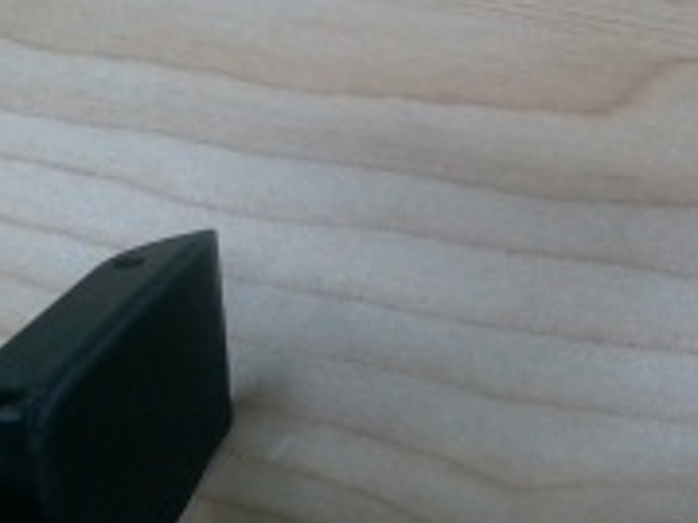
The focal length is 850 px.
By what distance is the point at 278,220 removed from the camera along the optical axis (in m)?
0.151

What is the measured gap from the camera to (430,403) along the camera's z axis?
132 millimetres

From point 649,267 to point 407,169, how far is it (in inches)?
1.79

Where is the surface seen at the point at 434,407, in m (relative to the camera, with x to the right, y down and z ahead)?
(0.014, 0.023, 0.131)

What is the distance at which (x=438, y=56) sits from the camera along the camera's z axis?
6.35 inches

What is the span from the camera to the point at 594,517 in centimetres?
12.0

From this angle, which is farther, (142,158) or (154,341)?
(142,158)

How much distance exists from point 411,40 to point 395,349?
0.207 feet

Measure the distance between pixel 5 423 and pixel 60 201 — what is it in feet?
0.319

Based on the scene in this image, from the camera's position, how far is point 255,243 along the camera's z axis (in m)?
0.150

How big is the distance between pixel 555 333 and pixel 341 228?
41 millimetres

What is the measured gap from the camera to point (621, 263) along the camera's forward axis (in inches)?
5.37

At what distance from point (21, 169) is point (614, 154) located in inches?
4.23

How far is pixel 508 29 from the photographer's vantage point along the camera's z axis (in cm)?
16.2

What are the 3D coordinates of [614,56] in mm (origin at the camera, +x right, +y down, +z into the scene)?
(51, -39, 155)

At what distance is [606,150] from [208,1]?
3.38 inches

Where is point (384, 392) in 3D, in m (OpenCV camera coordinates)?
(0.006, 0.020, 0.134)

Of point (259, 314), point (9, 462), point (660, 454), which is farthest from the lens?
point (259, 314)

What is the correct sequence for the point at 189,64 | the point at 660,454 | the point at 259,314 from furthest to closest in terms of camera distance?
1. the point at 189,64
2. the point at 259,314
3. the point at 660,454

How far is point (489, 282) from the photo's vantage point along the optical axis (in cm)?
13.9

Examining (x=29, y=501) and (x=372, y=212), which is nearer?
(x=29, y=501)

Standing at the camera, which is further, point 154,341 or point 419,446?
point 419,446

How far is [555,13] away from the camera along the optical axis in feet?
0.530
